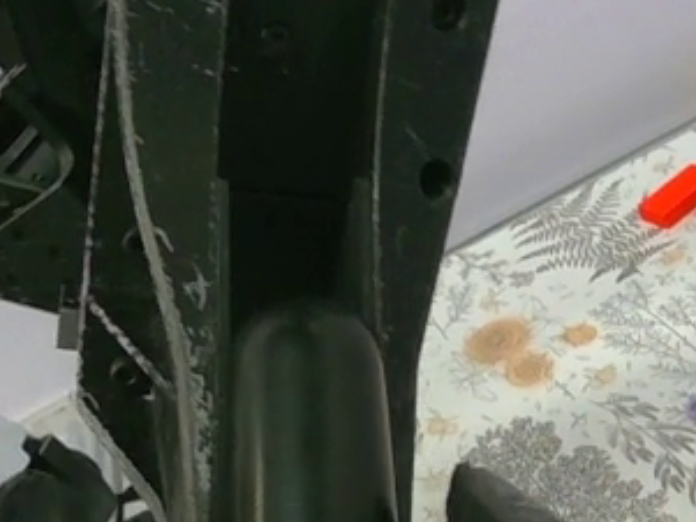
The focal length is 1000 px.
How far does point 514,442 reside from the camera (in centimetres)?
58.9

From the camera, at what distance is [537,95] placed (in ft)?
2.73

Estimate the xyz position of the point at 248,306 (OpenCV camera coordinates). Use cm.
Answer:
(-2.2, 1.0, 21.5)

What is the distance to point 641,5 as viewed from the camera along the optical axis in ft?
2.68

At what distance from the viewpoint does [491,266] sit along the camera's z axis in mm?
737

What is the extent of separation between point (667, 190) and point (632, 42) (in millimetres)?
179

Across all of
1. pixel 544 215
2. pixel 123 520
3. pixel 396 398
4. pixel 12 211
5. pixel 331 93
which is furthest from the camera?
pixel 544 215

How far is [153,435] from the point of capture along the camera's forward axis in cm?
19.5

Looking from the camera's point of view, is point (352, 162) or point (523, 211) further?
point (523, 211)

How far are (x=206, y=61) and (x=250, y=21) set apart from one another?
20 millimetres

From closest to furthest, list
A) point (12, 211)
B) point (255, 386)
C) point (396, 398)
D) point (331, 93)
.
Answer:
point (255, 386)
point (396, 398)
point (331, 93)
point (12, 211)

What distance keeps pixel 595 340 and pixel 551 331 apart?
1.26 inches

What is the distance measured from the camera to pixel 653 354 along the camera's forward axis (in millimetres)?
600

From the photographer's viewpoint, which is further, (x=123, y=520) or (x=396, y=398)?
(x=123, y=520)

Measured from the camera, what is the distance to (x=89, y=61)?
11.14 inches

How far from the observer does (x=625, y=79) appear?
844 millimetres

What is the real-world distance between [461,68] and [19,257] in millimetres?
187

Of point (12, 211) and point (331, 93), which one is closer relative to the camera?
point (331, 93)

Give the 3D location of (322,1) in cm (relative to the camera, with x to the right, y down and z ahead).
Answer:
(-0.6, -5.1, 20.5)

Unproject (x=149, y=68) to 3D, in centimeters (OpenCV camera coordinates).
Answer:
(-3.7, -3.5, 18.4)

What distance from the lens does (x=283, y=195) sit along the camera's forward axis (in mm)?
214

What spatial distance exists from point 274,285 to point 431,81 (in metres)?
0.05

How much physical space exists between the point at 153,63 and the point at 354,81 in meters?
0.04
